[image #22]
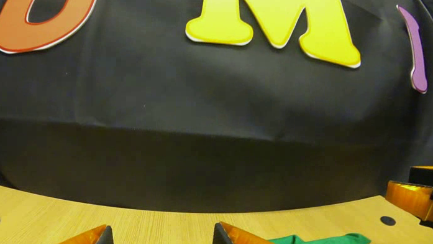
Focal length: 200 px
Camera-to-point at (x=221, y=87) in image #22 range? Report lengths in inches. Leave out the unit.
12.0

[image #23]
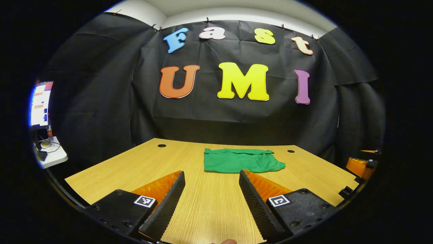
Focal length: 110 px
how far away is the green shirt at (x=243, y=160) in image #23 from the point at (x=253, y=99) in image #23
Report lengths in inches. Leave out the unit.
18.5

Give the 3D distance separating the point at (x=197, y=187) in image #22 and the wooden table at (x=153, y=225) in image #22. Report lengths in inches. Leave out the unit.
4.2

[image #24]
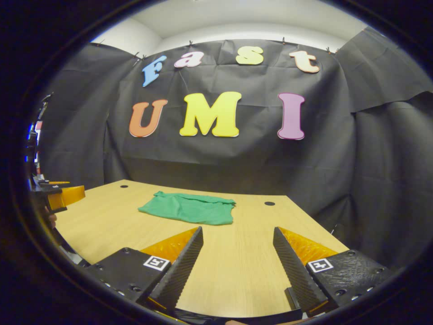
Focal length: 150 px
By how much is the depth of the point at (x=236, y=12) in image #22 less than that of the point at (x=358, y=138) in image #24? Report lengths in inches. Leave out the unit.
8.5

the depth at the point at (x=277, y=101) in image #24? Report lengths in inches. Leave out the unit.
28.5

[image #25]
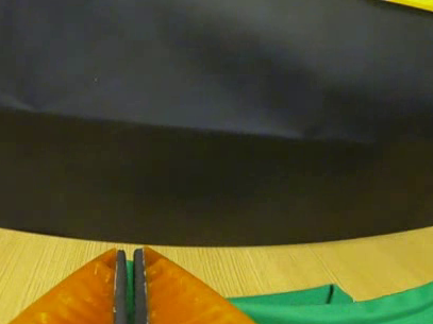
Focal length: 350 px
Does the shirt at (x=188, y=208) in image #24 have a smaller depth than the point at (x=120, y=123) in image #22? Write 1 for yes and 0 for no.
0

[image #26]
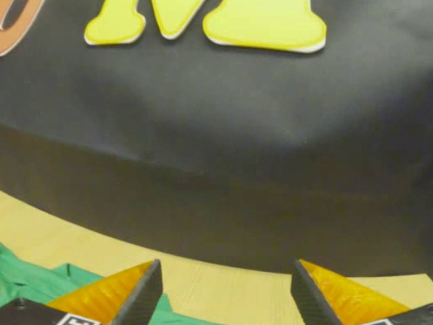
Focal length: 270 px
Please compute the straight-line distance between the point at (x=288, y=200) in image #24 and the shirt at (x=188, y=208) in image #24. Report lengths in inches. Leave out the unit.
20.3

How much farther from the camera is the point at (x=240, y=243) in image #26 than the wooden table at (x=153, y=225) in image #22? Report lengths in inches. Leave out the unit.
3.3

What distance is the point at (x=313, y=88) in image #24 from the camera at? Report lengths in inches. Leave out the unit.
25.7

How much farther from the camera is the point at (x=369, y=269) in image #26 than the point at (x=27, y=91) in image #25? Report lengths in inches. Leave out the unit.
3.0

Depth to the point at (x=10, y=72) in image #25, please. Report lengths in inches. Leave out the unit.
10.2

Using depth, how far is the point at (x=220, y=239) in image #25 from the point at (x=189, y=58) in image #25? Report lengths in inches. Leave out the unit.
9.1

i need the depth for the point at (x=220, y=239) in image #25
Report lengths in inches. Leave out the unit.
15.5

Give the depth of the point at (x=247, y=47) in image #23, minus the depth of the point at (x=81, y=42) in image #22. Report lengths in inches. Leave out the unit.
16.2

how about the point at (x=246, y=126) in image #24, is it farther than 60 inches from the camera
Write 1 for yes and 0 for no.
0

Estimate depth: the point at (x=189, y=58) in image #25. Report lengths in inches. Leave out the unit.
11.9

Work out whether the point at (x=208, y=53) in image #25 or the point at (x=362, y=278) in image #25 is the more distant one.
point at (x=362, y=278) in image #25

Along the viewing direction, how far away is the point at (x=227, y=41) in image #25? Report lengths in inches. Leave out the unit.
12.0

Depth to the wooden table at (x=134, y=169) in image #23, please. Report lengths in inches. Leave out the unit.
11.3

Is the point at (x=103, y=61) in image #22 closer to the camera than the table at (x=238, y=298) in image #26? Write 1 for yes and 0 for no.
1

